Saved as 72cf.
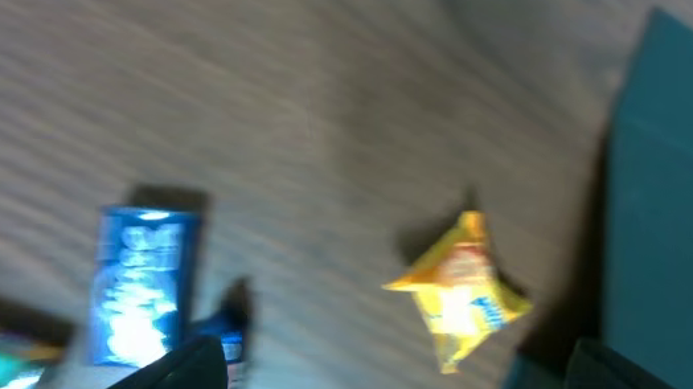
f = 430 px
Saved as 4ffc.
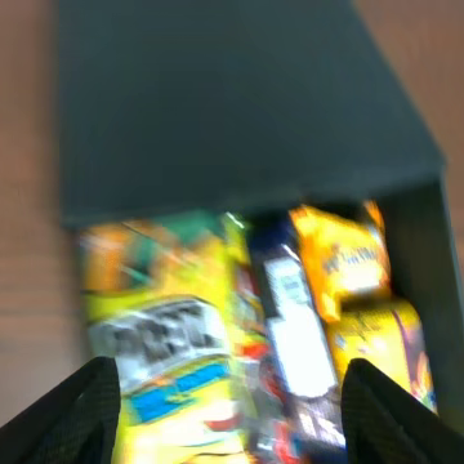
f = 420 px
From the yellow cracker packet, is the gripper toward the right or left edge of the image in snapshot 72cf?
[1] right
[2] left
2
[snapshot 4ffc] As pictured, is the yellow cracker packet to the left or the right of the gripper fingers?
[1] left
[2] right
2
